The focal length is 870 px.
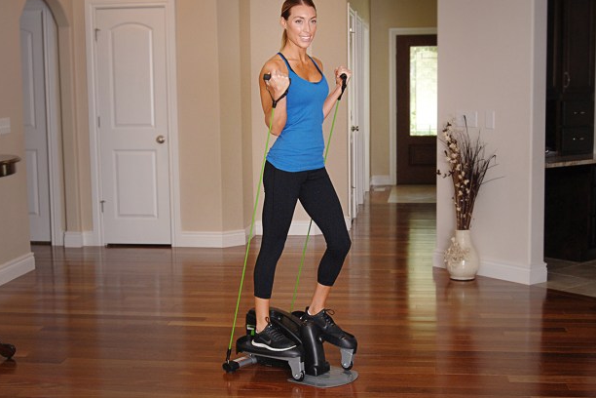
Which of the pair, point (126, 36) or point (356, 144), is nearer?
point (126, 36)

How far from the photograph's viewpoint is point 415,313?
16.4 feet

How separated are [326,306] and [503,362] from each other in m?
1.39

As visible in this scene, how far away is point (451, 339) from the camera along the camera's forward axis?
4456mm

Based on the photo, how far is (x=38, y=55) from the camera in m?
7.46

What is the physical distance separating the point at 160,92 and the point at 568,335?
4182 millimetres

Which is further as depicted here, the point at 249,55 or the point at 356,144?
the point at 356,144

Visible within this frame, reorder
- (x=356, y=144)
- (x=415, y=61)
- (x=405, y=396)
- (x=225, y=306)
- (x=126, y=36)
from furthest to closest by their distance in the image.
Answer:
(x=415, y=61) > (x=356, y=144) > (x=126, y=36) > (x=225, y=306) > (x=405, y=396)

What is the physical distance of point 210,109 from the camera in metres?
7.31

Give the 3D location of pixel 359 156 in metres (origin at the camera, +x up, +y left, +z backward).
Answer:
(0.48, -0.70, -9.81)

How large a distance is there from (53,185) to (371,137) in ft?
17.8

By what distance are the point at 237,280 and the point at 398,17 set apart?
21.8 ft

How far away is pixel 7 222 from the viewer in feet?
20.3

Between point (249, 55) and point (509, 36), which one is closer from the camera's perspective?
point (509, 36)

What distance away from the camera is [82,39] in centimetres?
744

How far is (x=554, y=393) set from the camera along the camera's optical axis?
3.64m

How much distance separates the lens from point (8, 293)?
576cm

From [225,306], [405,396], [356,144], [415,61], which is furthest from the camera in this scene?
[415,61]

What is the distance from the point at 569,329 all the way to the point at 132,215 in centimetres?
416

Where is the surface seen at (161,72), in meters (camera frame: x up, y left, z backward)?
(1.07, 1.16, -7.35)

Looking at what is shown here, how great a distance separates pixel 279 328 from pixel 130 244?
12.9 feet

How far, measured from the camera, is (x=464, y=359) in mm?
4123

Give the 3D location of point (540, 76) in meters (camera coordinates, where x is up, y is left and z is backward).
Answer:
(0.79, -1.57, -5.59)
